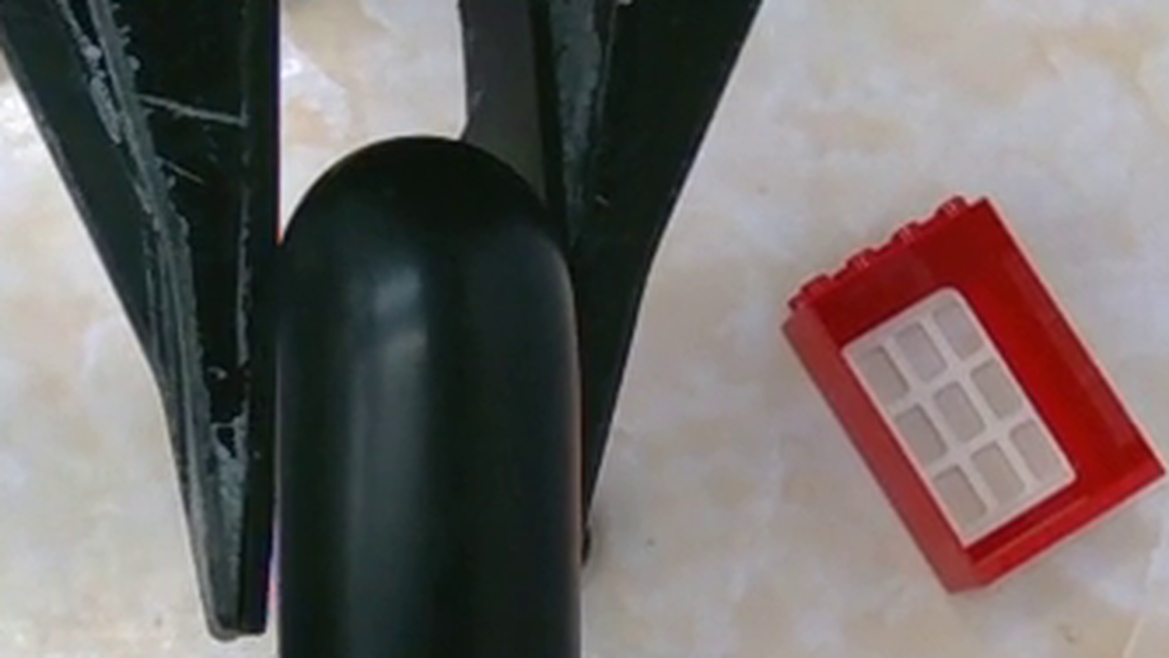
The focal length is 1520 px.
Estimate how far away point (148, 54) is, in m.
0.118
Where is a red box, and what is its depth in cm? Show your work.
Pixel: (967, 393)
Edge pixels: (865, 456), (1069, 328)
Size in pixels = sqrt((1069 - 865)^2 + (456 - 328)^2) = 241 px
True size ≈ 7.1 cm
Distance = focal length * true size / size in pixels = 1520 * 7.1 / 241 = 44.8 cm
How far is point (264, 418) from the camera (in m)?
0.133
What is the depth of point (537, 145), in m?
0.140
